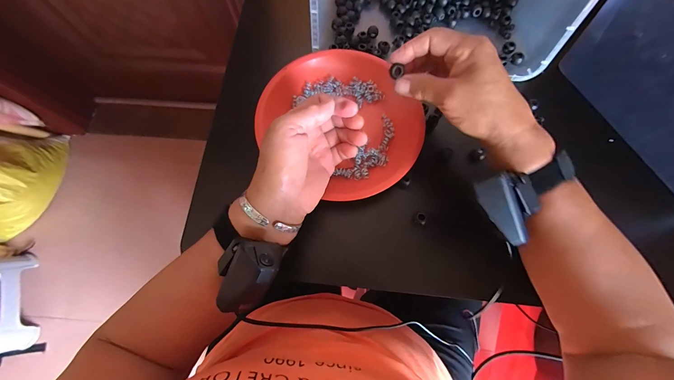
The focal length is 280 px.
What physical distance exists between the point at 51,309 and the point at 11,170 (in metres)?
0.52

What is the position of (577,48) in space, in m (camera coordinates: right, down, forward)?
(0.310, -0.182, 0.365)

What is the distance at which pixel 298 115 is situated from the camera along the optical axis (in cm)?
24.3

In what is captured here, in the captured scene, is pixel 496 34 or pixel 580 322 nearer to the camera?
pixel 580 322

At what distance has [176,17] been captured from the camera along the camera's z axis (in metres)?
0.87

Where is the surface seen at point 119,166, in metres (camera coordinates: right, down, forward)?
(-0.897, -0.096, 1.171)

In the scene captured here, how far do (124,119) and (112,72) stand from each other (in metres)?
0.22

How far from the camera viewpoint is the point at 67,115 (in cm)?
122.2

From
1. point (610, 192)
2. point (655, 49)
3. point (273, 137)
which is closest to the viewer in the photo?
point (273, 137)

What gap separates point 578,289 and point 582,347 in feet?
0.17

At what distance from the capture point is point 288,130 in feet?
0.77

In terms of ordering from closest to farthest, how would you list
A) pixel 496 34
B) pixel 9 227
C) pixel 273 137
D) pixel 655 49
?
pixel 273 137, pixel 655 49, pixel 496 34, pixel 9 227

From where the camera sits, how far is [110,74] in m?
1.20

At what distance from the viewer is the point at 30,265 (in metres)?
1.03

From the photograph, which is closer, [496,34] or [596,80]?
[596,80]

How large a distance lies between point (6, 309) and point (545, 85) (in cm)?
160.5

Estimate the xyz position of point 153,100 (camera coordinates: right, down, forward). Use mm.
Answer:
(-867, -424, 1338)

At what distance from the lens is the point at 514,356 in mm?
551

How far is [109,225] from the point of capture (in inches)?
45.95

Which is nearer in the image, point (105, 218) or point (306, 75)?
point (306, 75)

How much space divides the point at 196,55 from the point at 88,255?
0.90 meters

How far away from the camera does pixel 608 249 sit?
227 mm

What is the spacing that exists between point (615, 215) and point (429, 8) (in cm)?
41.8
